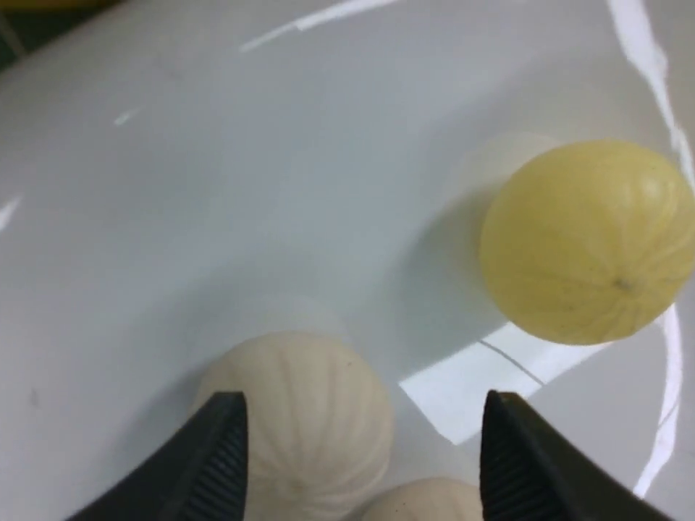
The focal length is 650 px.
- line length the yellow bun near 591,239 to the cream-white bun near 308,412: 3 inches
- the yellow bun near 591,239 camera depth: 6 inches
- pixel 23,56 distance from viewpoint: 6 inches
